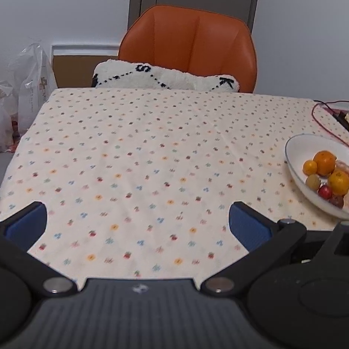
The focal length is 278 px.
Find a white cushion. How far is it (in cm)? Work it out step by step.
Location: (165, 78)
Edge pixels: (93, 73), (235, 78)
Size in the image = sqrt((235 - 93)^2 + (78 - 73)^2) = 142 px
Actual size ≈ 46.5 cm
Depth = focal length * actual size / size in the image = 278 * 46.5 / 142 = 91.0 cm
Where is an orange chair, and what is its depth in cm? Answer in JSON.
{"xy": [191, 50], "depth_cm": 94.6}
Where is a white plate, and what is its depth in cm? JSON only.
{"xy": [295, 150], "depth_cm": 41.4}
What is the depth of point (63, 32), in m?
1.646
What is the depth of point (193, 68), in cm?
95.7
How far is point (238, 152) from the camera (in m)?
0.445
